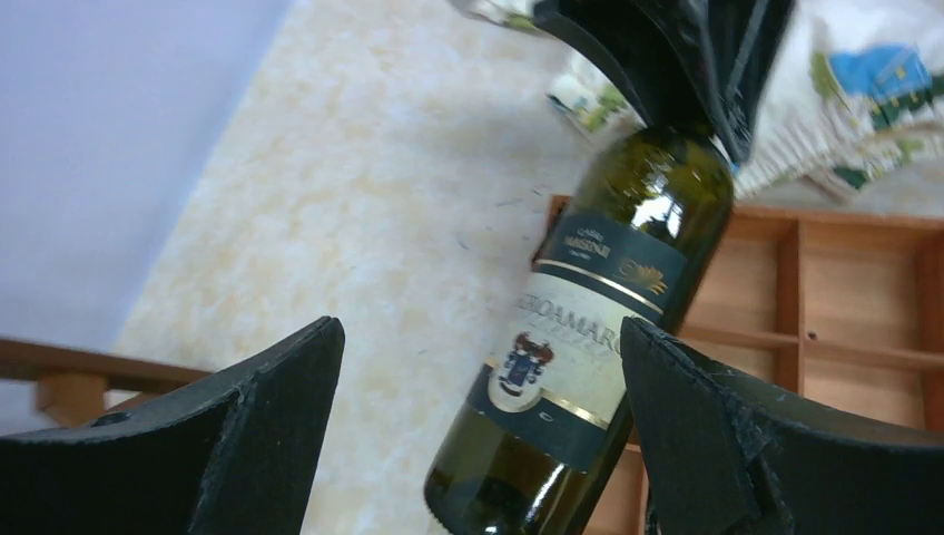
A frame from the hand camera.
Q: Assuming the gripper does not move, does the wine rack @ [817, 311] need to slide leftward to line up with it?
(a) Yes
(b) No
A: a
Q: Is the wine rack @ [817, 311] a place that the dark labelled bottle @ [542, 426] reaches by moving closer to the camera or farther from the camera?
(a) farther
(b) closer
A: a
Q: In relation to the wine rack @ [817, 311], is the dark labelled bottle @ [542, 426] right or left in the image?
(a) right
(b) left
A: b
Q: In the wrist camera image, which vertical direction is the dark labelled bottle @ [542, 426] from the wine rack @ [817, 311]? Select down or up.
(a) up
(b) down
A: b
